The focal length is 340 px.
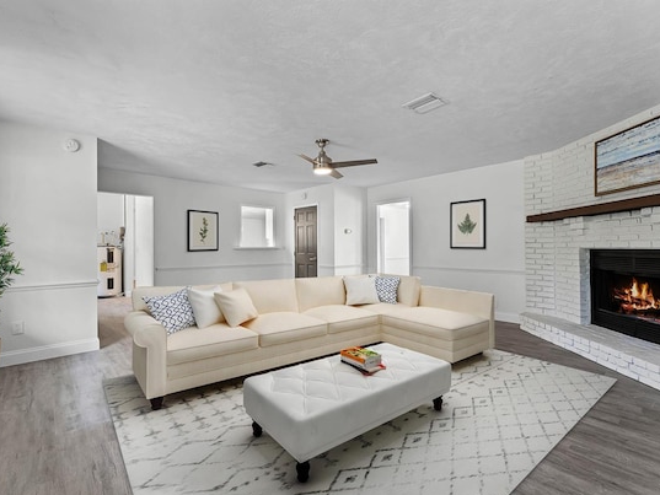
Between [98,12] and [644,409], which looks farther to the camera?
[644,409]

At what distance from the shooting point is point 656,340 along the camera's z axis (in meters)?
3.42

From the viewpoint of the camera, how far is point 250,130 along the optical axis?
3732 mm

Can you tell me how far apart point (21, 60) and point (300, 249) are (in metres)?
5.70

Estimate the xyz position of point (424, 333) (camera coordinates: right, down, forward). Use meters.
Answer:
(0.96, 0.88, 3.50)

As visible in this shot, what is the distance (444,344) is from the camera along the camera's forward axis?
333cm

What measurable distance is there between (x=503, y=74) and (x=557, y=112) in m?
1.18

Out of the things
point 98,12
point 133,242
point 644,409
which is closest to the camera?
point 98,12

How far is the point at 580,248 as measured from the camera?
4244 millimetres

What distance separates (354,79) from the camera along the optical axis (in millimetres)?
2619

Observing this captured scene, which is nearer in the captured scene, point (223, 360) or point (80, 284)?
point (223, 360)

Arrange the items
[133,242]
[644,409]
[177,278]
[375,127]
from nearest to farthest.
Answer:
[644,409] → [375,127] → [177,278] → [133,242]

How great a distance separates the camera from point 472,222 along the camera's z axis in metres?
5.67

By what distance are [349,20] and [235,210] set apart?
18.1 ft

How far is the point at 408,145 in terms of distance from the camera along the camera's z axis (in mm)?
4316

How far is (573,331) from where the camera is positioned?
3968mm

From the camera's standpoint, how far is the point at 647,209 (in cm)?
334

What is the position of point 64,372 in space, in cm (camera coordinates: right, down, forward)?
(-254, 120, 317)

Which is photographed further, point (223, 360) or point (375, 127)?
point (375, 127)

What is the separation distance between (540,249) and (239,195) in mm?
5437

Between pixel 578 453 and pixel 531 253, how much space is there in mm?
3403

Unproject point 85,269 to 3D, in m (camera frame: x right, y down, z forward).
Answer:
(-2.80, 0.25, 3.81)

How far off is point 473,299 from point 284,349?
2.19m
